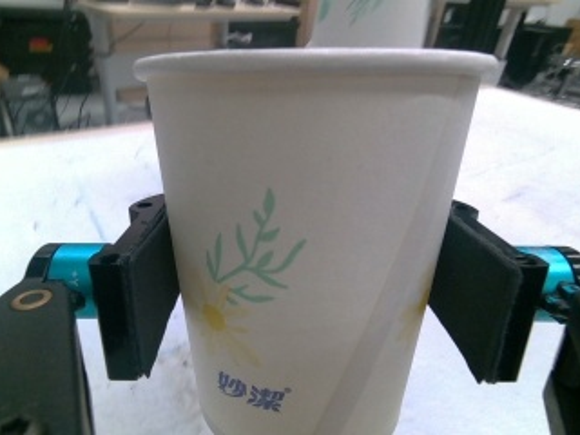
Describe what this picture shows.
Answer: A gripper with black pads holds a white paper cup with a leaf and flower print over a pale surface, with another cup behind it and a blurry room in the background.
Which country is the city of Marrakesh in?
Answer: Morocco
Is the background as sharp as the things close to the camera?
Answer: No, the background is blurrier than the things up close.
Camera-to-pixel (327, 229) range (cm)? Answer in a sentence.
Answer: Pixel (327, 229) sits about 6.7 cm away.
Between pixel (319, 301) and the paper cup at (305, 236), what's the distance (cm)? Tell me briefly.
Answer: Around 1.3 cm, point to point.
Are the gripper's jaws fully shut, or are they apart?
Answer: They are apart, with a paper cup held between them.
Now find how far pixel (327, 229) is from pixel (19, 100). Measure in cm. Answer in a sentence.
Answer: That's roughly 161.3 cm.
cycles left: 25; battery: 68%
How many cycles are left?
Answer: 25 cycles
